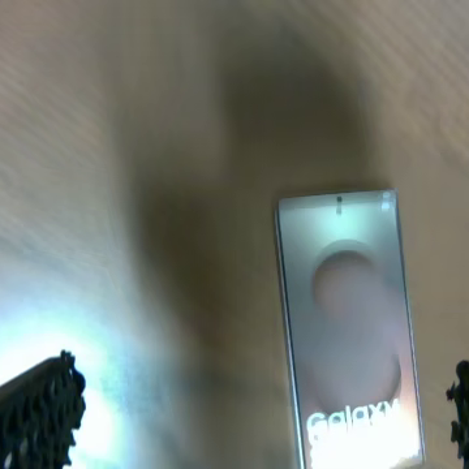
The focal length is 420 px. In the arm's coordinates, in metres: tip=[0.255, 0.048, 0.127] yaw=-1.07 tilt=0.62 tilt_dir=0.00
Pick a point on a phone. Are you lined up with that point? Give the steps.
Phone: pixel (339, 228)
Going straight down, the gripper lands at: (190, 317)
Gap right in the image ≈ 0.083 m
Gap up in the image ≈ 0.049 m
Image right, in the arm's axes = (cos(yaw), sin(yaw)) = (cos(-1.07), sin(-1.07)) = (0.480, -0.877)
Image up, in the arm's axes = (-sin(yaw), cos(yaw)) = (0.877, 0.480)
Move = gap right * image right + gap up * image up = 0.083 * (0.480, -0.877) + 0.049 * (0.877, 0.480) = (0.083, -0.049) m
Goal = tip + move = (0.255, 0.048) + (0.083, -0.049) = (0.338, -0.001) m
Distance to move = sqrt(0.083^2 + (-0.049)^2) = 0.096 m
Lined up (within 0.02 m)? 0.096 >= 0.02, so no
